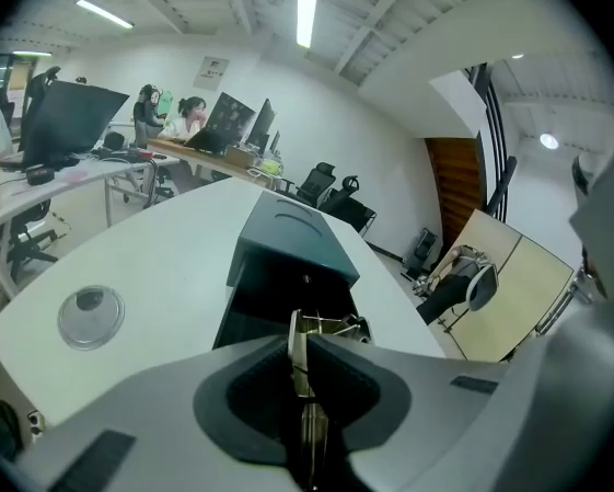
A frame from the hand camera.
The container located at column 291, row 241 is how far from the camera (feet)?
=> From where the picture was taken, the container located at column 291, row 241 is about 0.7 feet away.
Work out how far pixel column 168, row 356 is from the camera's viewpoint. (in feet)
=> In camera coordinates, pixel column 168, row 356 has a depth of 0.3 feet.
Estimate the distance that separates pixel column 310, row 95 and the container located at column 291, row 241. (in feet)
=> distance from pixel column 310, row 95 to the container located at column 291, row 241 is roughly 13.1 feet
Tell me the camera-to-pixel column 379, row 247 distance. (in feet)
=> From the lens, pixel column 379, row 247 is about 15.4 feet away.
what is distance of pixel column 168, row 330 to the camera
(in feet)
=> The estimated depth of pixel column 168, row 330 from the camera is 0.4 feet.
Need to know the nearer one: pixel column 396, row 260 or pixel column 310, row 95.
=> Of pixel column 396, row 260 and pixel column 310, row 95, the lower depth value goes to pixel column 310, row 95.
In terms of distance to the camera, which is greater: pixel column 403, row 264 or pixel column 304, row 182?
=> Looking at pixel column 403, row 264 and pixel column 304, row 182, the one further back is pixel column 403, row 264.
